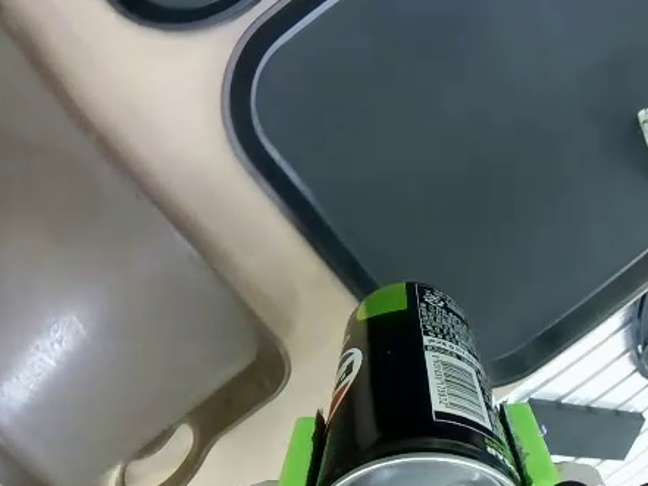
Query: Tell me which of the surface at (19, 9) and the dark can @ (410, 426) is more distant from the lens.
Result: The surface at (19, 9)
